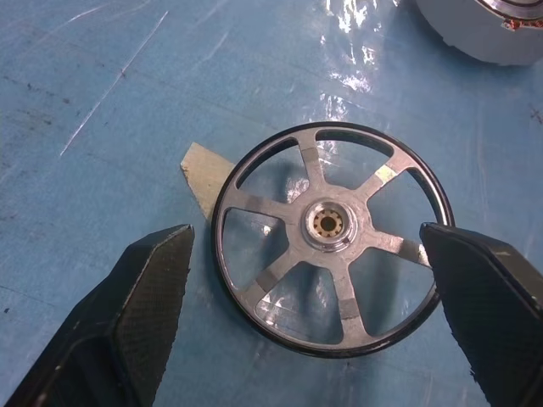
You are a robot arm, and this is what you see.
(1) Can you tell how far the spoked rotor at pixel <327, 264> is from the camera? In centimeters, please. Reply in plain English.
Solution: In camera coordinates, the spoked rotor at pixel <327, 264> has a depth of 11.3 centimeters.
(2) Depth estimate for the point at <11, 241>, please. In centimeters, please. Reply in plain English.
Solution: From where the picture was taken, the point at <11, 241> is about 12.6 centimeters away.
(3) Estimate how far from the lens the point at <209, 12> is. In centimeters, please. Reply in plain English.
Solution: The camera depth at the point at <209, 12> is 17.3 centimeters.
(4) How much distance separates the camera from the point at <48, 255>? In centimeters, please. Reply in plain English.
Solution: Relative to the camera, the point at <48, 255> sits at a depth of 12.6 centimeters.
